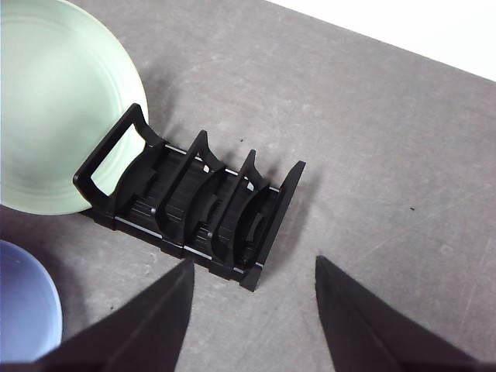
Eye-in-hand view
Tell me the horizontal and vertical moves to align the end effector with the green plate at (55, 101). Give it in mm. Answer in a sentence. Aiming the tool tip at the green plate at (55, 101) without moving forward requires 197 millimeters left and 23 millimeters up.
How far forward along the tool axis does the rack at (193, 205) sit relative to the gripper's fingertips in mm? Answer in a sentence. Ignoring sideways offset, the rack at (193, 205) is ahead of the fingertips along the gripper's axis by 231 millimeters.
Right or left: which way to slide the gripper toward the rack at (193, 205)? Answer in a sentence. The side of the gripper that the rack at (193, 205) is on is the left.
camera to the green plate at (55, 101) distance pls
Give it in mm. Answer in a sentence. In camera coordinates, the green plate at (55, 101) has a depth of 347 millimeters.
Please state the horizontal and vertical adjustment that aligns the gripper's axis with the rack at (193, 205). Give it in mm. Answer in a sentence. In the gripper frame, pointing the fingers straight at the rack at (193, 205) calls for a shift of 65 millimeters left and 82 millimeters down.
